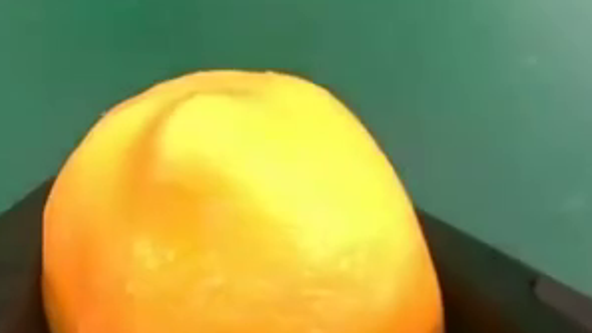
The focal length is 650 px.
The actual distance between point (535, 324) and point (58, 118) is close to 10.9 cm.
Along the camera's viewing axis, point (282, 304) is 6.4 cm out.
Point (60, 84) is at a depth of 13.9 cm.
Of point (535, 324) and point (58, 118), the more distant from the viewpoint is point (58, 118).
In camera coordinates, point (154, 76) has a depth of 13.9 cm.
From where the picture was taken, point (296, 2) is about 13.4 cm away.
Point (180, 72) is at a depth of 13.9 cm.
